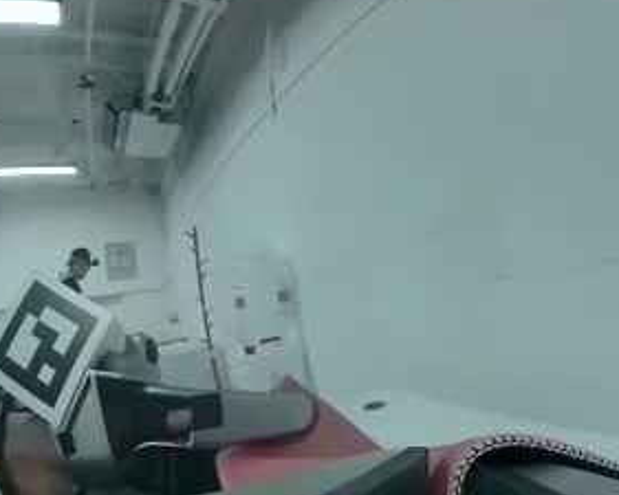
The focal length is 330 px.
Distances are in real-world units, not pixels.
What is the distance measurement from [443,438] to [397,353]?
52.9 cm

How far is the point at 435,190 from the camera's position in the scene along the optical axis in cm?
92.3

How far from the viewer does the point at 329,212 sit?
55.91 inches

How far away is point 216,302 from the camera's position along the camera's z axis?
2.77 m

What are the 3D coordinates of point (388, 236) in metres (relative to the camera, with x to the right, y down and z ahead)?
(0.257, -0.039, 1.106)

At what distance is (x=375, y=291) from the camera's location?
1173 millimetres

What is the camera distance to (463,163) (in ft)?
2.72

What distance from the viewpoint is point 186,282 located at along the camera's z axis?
13.958ft

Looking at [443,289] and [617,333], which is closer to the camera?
[617,333]

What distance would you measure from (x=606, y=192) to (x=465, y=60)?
1.831 ft

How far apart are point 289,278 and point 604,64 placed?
1548 millimetres

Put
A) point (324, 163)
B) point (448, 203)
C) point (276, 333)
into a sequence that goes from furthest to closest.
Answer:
point (276, 333)
point (324, 163)
point (448, 203)

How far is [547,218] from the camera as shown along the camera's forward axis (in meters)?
0.62

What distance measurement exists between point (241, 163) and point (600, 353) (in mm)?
2247

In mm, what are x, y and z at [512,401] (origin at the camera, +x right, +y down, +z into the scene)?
(494, 407, 691)

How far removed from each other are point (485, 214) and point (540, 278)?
0.23 m

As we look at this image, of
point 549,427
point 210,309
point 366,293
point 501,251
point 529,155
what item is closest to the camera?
point 549,427

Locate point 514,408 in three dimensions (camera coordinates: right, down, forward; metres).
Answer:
(0.498, 0.425, 0.684)

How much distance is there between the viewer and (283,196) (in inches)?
70.43

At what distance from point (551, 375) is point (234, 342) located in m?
1.43

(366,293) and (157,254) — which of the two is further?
(157,254)

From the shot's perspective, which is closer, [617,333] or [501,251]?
[617,333]

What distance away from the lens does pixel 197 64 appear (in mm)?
3303
